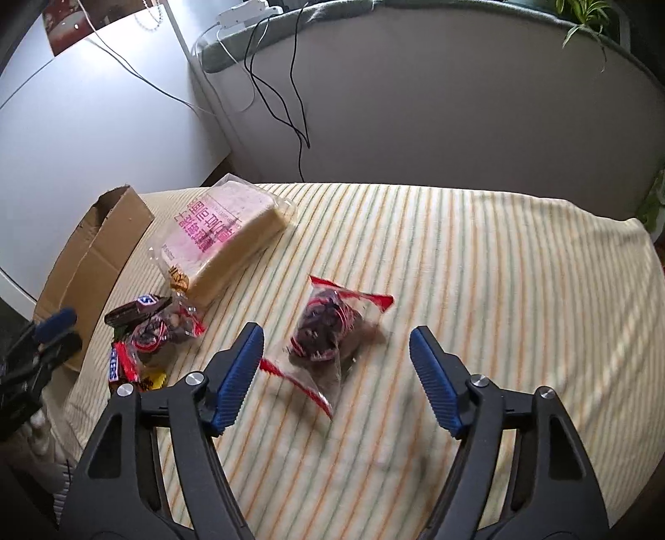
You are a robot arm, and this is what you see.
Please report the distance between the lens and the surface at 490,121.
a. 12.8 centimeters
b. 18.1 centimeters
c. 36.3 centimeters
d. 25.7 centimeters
c.

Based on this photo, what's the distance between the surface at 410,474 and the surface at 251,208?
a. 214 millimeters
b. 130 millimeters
a.

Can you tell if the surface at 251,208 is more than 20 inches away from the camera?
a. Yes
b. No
b.

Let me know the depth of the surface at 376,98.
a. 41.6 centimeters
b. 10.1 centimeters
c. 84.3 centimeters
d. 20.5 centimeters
a.

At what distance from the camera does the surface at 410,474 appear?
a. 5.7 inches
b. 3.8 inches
b.

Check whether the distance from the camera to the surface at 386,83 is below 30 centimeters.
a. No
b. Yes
a.

